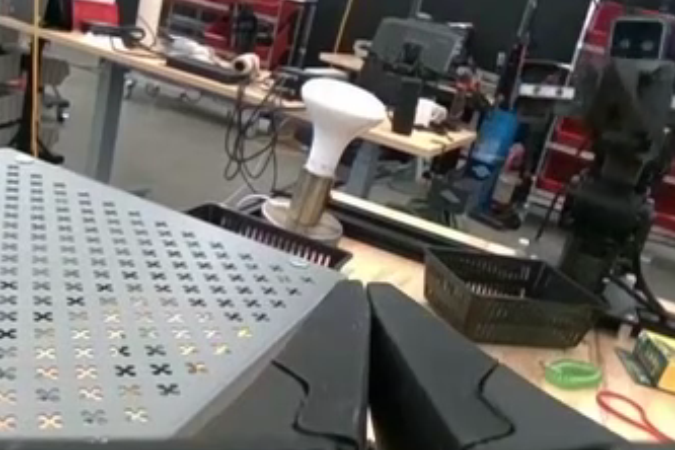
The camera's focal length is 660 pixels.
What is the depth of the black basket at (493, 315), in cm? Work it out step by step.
True size ~ 16.4 cm
Edge pixels: (426, 291), (599, 310)
Apparent size = sqrt((599 - 426)**2 + (310 - 291)**2) = 174 px
Distance from the camera = focal length * true size / apparent size = 660 * 16.4 / 174 = 62.2 cm
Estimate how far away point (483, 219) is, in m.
3.366
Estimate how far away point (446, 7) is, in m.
4.056
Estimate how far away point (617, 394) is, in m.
0.566
